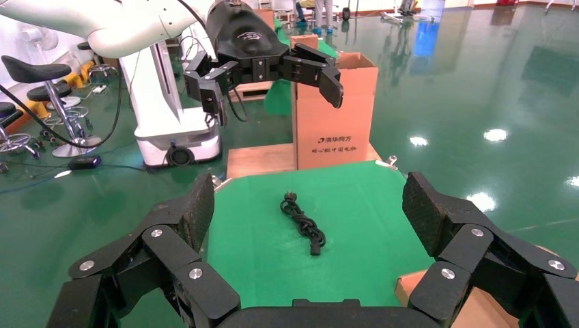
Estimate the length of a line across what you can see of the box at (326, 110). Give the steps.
Physical size: about 41.3 cm
Edges: (294, 112), (372, 109)
Size in the image = sqrt((372 - 294)^2 + (112 - 109)^2) = 78 px
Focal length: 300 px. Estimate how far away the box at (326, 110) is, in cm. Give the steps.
Depth = focal length * physical size / size in the image = 300 * 41.3 / 78 = 158.8 cm
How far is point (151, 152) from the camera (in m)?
2.342
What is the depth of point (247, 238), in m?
0.764
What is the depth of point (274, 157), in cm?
238.5
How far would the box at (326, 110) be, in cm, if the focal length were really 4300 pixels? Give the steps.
Depth = focal length * physical size / size in the image = 4300 * 41.3 / 78 = 2276.8 cm
